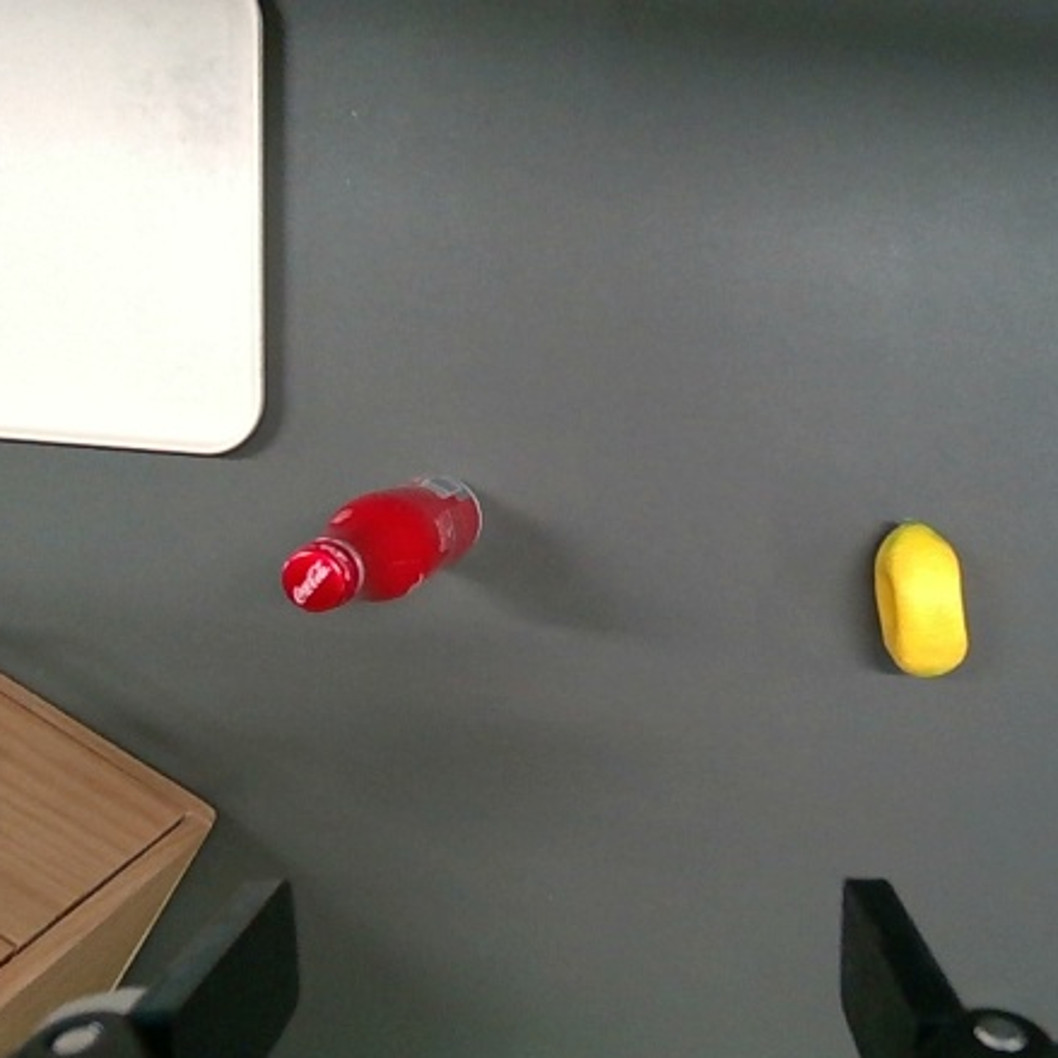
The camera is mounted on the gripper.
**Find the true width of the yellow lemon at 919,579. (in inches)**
From the image, the width of the yellow lemon at 919,579 is estimated at 1.7 inches.

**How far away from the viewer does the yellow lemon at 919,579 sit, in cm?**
The range from the camera to the yellow lemon at 919,579 is 48.4 centimetres.

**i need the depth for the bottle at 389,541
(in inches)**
From where the picture was taken, the bottle at 389,541 is about 16.2 inches away.

